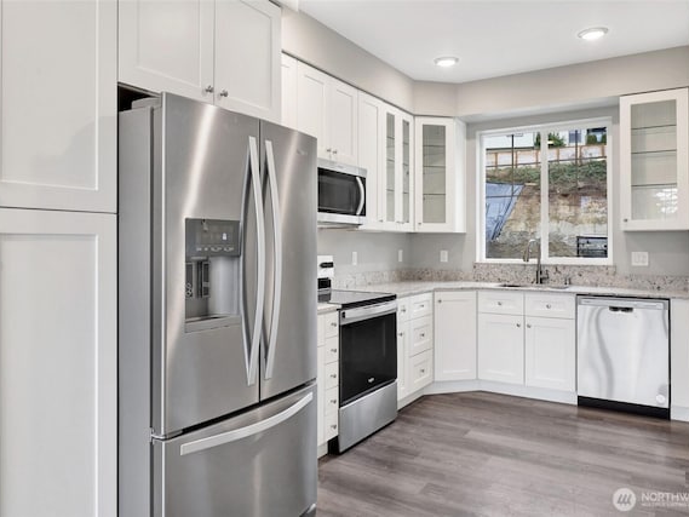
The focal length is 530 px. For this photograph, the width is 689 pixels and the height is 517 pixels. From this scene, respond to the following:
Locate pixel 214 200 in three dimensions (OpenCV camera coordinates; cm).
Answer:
(-46, -21, 188)

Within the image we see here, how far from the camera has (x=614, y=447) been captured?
330 cm

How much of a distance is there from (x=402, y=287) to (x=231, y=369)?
2.55 metres

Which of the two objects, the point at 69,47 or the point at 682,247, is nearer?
the point at 69,47

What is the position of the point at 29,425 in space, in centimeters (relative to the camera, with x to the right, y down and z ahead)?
(-92, 49, 154)

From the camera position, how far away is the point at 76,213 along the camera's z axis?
5.46ft

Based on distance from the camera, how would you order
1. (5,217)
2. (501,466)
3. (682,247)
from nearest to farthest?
(5,217)
(501,466)
(682,247)

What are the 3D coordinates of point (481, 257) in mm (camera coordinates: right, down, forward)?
(1340, -12, 5212)

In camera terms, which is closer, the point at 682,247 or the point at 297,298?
the point at 297,298

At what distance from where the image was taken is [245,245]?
1.99 meters

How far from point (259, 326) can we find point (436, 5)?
2322 millimetres

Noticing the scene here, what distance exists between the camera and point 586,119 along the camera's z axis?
469cm

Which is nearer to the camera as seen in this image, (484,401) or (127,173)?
(127,173)

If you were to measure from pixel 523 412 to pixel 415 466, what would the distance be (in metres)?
1.39

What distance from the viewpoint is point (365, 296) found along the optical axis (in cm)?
350

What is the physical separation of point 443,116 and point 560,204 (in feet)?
4.40

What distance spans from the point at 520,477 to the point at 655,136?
284 centimetres

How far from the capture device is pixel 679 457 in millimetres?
3149

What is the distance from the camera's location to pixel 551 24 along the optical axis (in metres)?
3.52

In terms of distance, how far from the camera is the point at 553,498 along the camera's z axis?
104 inches

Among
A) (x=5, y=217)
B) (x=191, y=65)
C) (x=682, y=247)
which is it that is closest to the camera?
(x=5, y=217)

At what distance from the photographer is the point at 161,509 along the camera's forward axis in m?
1.72

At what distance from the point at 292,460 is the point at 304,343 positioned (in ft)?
1.63
